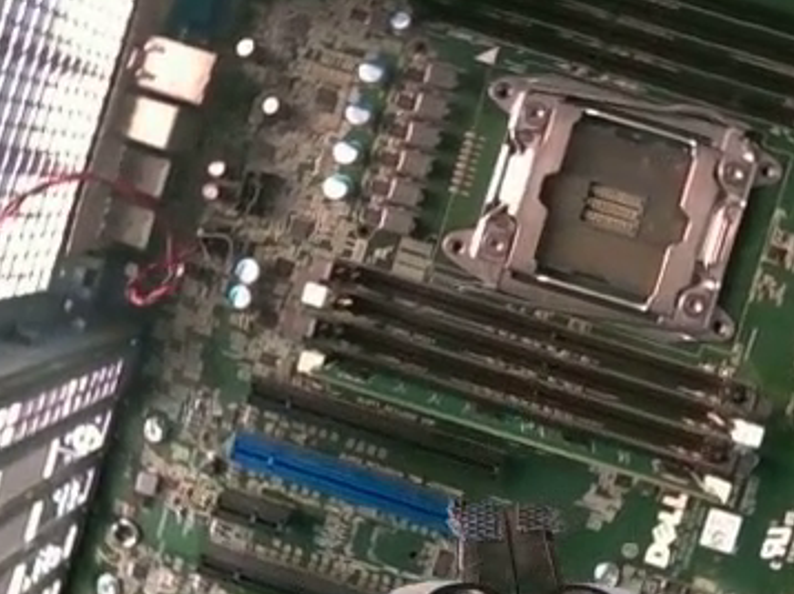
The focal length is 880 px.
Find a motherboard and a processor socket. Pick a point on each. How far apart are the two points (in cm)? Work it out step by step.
Motherboard: at (571, 211), depth ≈ 30.1 cm
Processor socket: at (615, 200), depth ≈ 30.1 cm
Difference across the image ≈ 1.6 cm
Depth difference = 30.1 - 30.1 = 0.0 cm
Straight-line distance = √(difference across the image² + depth difference²) = √(1.6² + 0.0²) = 1.6 cm
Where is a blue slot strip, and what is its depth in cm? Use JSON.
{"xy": [276, 459], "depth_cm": 29.8}
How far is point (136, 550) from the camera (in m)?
0.31
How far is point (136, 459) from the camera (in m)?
0.31
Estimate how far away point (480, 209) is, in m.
0.30
